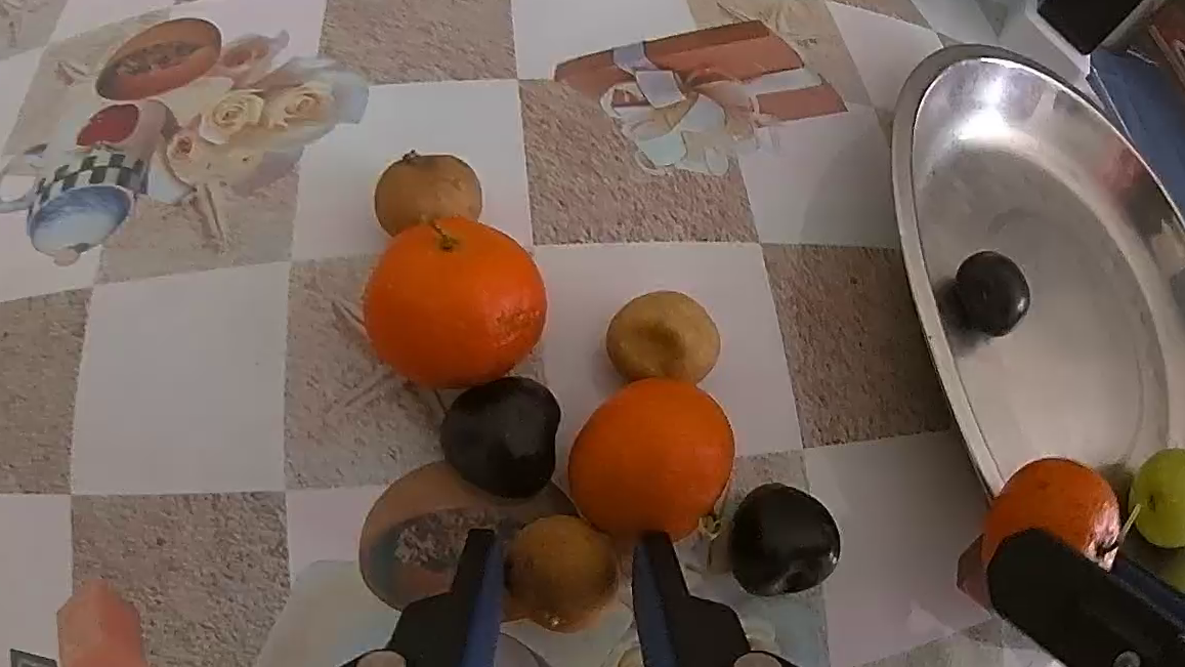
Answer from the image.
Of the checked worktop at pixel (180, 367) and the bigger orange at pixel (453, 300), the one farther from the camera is the checked worktop.
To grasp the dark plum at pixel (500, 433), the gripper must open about 2.6 centimetres.
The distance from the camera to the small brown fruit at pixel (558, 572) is 12.5 centimetres.
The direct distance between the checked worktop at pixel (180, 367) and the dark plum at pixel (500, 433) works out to 9.0 centimetres.
